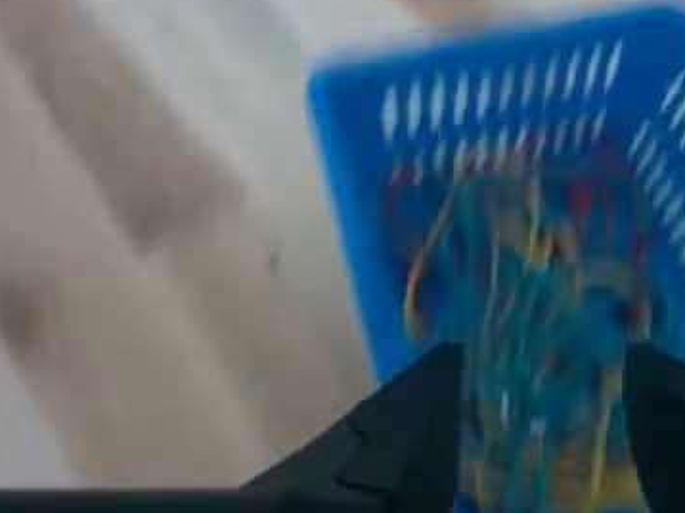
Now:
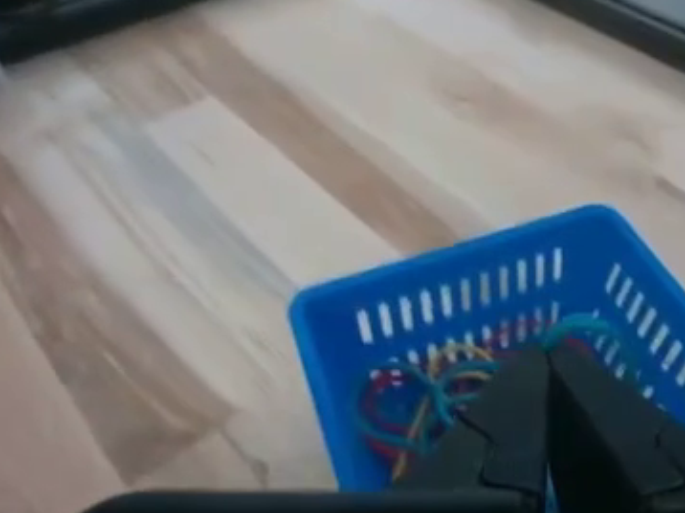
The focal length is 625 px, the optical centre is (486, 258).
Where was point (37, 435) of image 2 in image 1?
[39, 190]
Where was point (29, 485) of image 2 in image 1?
[36, 240]
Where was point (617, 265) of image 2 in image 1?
[681, 73]
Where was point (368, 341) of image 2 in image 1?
[390, 133]
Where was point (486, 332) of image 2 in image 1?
[522, 136]
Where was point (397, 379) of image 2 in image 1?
[418, 184]
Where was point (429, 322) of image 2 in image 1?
[459, 120]
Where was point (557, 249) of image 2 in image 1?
[617, 48]
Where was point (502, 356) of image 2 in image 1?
[531, 172]
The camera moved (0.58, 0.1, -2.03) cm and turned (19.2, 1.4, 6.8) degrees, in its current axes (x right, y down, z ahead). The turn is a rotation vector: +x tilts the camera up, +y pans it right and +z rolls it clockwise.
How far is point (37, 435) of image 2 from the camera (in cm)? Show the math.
Same point in image 1: (39, 190)
Lens distortion: small
Without the rotation = (39, 190) rotated by (-19.2, -1.4, -6.8) degrees = (7, 461)
Parallax in x = 7 - 37 = -30 px
Pixels from centre = 7 - 486 = -479 px
Depth = (focal length * move right - pixels from centre * move ahead) / parallax = (625 * 0.58 - (-479) * (-2.03)) / (-30) = (362.5 - 972.37) / (-30) = -609.87 / (-30) = 20.3 cm
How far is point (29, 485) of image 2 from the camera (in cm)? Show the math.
Same point in image 1: (36, 240)
Lens distortion: small
Without the rotation = (36, 240) rotated by (-19.2, -1.4, -6.8) degrees = (-4, 518)
Parallax in x = -4 - 29 = -33 px
Pixels from centre = -4 - 486 = -490 px
Depth = (focal length * move right - pixels from centre * move ahead) / parallax = (625 * 0.58 - (-490) * (-2.03)) / (-33) = (362.5 - 994.7) / (-33) = -632.2 / (-33) = 19.2 cm
